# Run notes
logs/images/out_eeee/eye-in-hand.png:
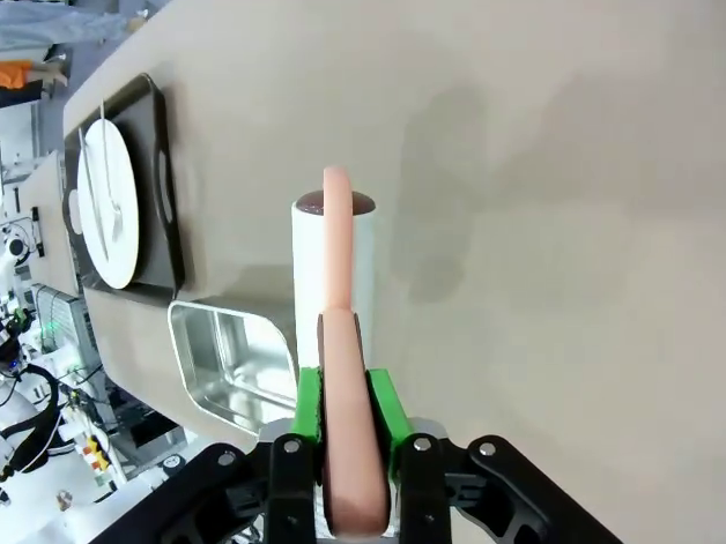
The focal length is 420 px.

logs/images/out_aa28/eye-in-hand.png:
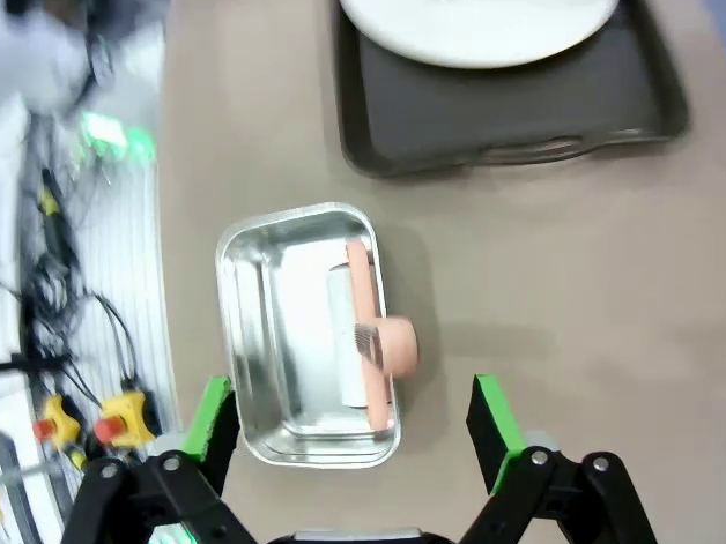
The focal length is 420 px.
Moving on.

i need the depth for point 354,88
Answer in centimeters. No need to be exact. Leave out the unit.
34

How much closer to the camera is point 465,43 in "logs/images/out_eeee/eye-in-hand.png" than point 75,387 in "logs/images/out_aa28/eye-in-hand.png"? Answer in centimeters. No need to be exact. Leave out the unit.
40

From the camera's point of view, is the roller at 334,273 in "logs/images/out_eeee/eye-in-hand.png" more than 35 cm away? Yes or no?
no

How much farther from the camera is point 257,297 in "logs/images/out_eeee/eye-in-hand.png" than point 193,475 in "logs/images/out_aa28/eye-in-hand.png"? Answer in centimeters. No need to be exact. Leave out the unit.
32

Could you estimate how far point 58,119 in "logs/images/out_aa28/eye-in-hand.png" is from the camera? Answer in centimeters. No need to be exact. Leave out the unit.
49

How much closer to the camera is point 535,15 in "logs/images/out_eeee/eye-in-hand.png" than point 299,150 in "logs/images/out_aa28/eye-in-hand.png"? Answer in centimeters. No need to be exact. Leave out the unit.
16

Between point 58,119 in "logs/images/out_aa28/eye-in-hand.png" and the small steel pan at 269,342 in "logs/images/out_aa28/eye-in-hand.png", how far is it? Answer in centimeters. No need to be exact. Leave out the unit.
50

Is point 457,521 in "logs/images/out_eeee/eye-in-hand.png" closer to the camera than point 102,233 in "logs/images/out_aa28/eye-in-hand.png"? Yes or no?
yes

